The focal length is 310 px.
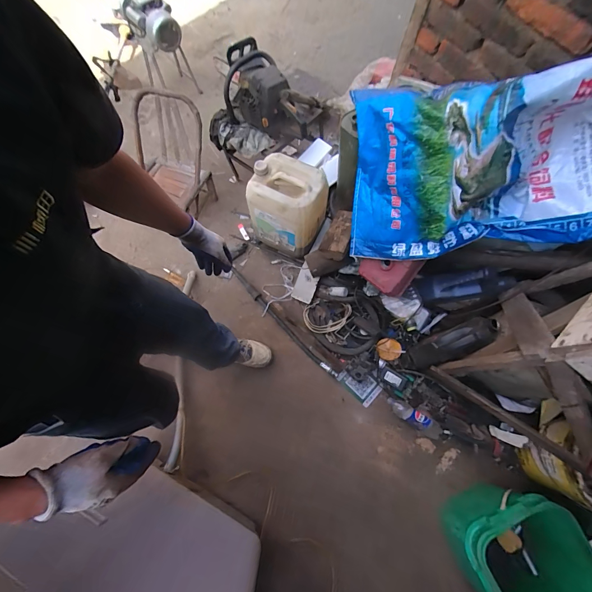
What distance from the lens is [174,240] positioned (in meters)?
1.601

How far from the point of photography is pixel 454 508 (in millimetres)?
1099

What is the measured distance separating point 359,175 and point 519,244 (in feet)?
1.848

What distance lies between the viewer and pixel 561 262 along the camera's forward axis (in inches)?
36.90

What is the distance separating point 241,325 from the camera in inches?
53.59

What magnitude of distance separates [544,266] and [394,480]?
2.940 ft

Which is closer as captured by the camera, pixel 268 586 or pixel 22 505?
pixel 22 505

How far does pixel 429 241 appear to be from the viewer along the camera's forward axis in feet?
3.339

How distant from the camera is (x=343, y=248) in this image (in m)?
1.189

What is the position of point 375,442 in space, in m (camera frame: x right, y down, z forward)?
(0.306, 0.564, 1.217)

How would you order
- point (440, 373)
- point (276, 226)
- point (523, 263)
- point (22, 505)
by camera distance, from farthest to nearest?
point (276, 226), point (440, 373), point (523, 263), point (22, 505)

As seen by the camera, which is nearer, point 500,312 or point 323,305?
point 500,312

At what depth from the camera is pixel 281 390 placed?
1.290m

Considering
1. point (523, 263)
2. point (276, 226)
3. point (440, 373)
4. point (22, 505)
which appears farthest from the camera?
point (276, 226)

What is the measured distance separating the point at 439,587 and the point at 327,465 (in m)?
0.510

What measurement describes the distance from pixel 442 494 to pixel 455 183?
3.597 ft

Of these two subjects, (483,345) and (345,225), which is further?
(345,225)

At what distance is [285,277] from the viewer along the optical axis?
1410 millimetres

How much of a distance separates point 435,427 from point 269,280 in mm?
902

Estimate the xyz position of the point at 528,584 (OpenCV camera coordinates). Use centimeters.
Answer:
(75.1, 93.0, 101.5)

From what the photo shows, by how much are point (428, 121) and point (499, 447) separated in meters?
1.138

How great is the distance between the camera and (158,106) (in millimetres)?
1499

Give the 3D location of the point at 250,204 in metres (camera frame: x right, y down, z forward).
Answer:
(-0.177, -0.358, 1.238)
